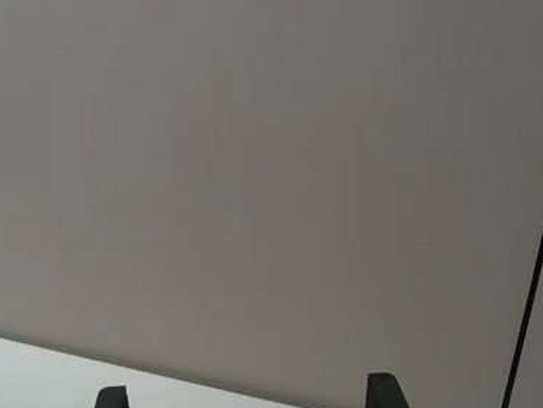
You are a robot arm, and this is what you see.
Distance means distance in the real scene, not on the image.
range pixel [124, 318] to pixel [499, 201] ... 33.0cm
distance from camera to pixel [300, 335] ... 47.4cm
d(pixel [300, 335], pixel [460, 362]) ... 12.9cm
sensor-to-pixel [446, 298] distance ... 44.3cm
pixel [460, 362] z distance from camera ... 45.2cm
